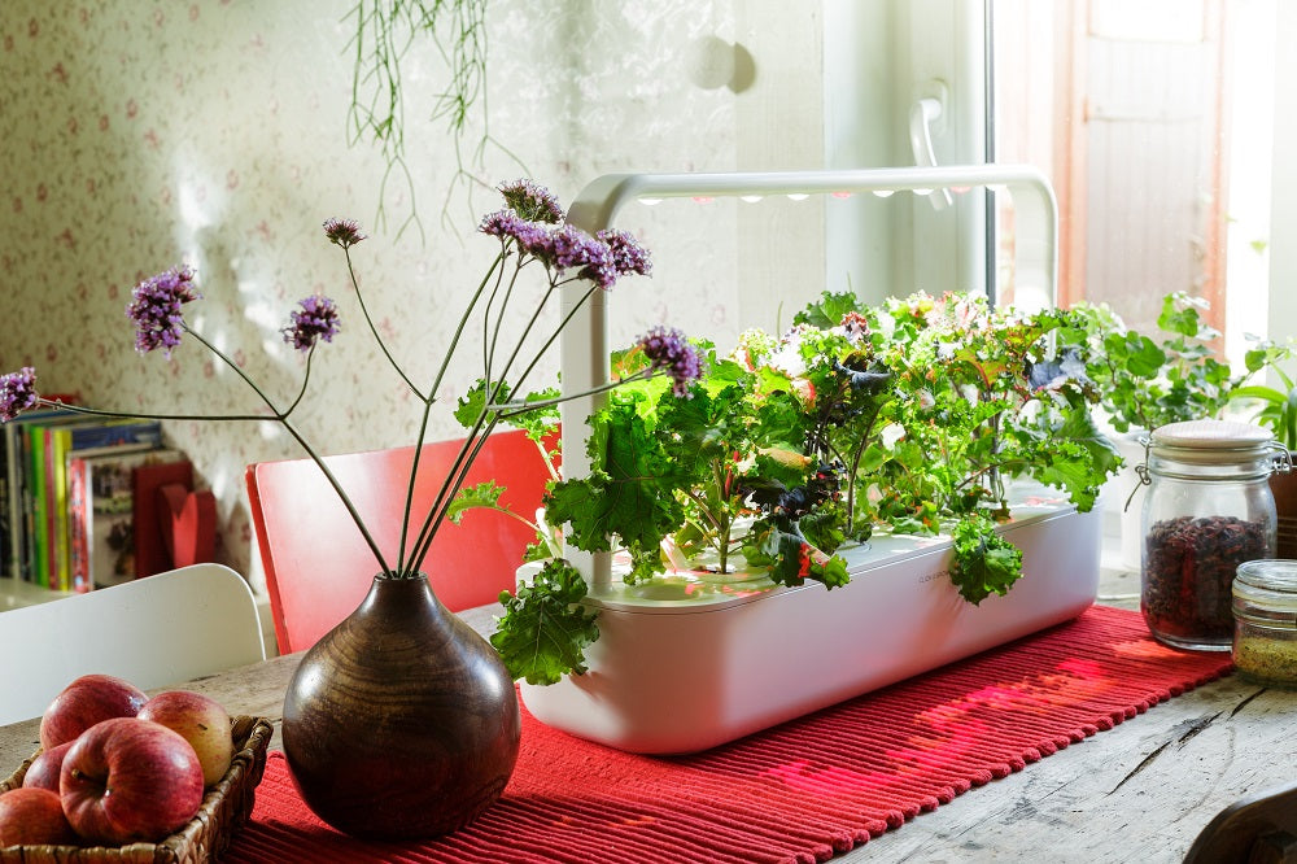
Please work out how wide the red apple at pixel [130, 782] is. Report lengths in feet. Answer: 0.3 feet wide.
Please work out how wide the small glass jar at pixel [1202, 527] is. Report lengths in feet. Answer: 0.3 feet wide.
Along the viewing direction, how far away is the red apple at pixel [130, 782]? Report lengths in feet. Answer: Close to 3.7 feet.
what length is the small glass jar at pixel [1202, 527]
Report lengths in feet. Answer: Around 0.6 feet, longest side.
